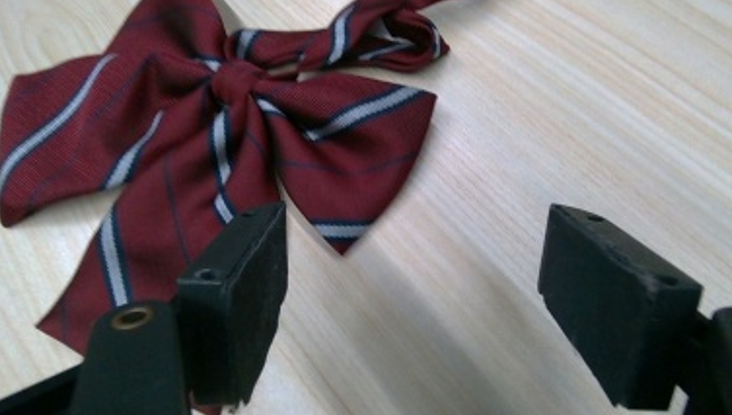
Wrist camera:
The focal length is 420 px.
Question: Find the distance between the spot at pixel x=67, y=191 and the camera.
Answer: 14.0 centimetres.

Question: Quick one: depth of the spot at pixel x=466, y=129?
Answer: 14.2 centimetres.

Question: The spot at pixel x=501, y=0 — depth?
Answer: 15.8 centimetres.

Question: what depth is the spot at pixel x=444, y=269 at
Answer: 12.8 centimetres.

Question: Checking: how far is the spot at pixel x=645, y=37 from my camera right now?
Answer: 14.7 centimetres.

